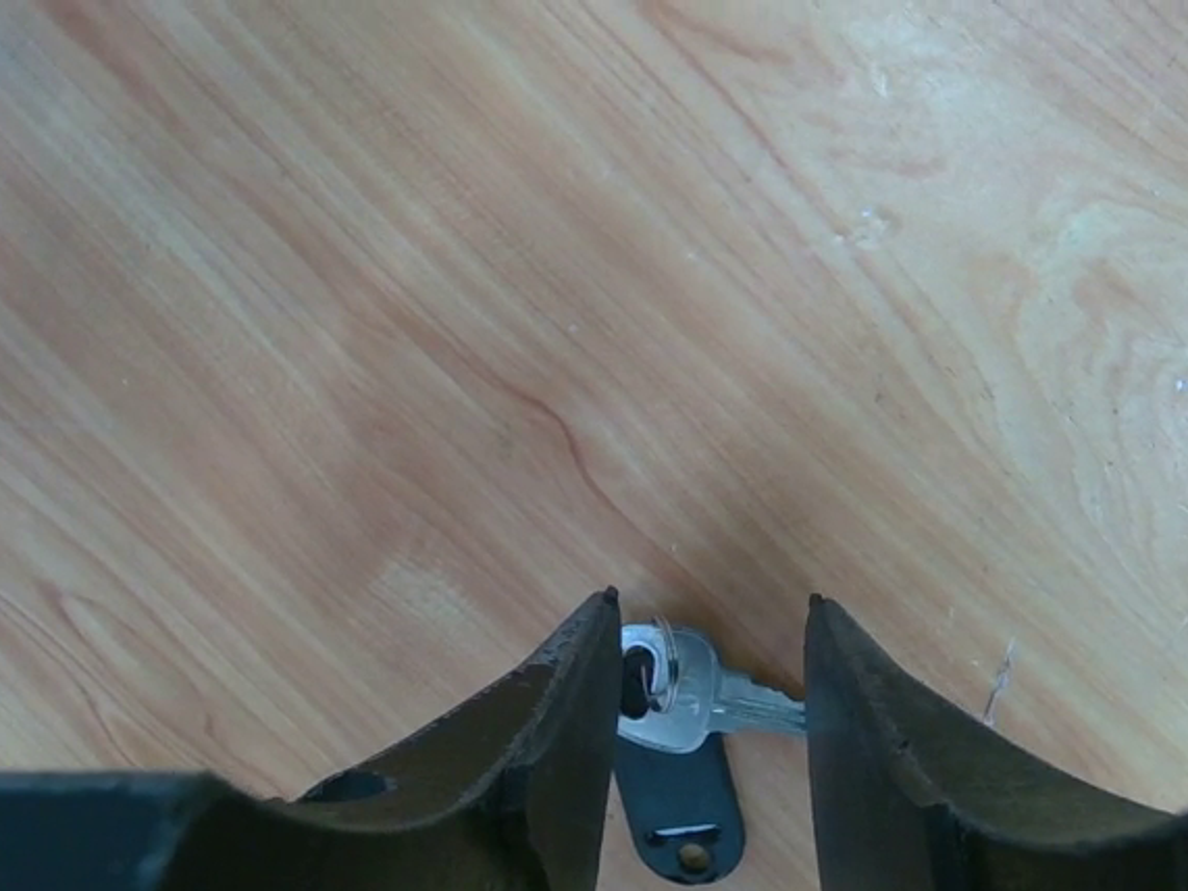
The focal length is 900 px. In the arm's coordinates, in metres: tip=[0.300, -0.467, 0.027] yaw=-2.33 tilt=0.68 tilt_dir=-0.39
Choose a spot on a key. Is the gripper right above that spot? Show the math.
Key: at (708, 698)
Spot straight below the gripper: (730, 590)
Gap right in the picture ≈ -0.003 m
Gap up in the picture ≈ -0.019 m
Picture right, in the arm's axes = (cos(yaw), sin(yaw)) = (cos(-2.33), sin(-2.33)) = (-0.688, -0.725)
Picture up, in the arm's axes = (-sin(yaw), cos(yaw)) = (0.725, -0.688)
Move = gap right * picture right + gap up * picture up = -0.003 * (-0.688, -0.725) + (-0.019) * (0.725, -0.688) = (-0.012, 0.015) m
Goal = tip + move = (0.300, -0.467) + (-0.012, 0.015) = (0.288, -0.452) m
Distance to move = sqrt((-0.012)^2 + 0.015^2) = 0.019 m
Lined up (within 0.02 m)? 0.019 < 0.02, so yes
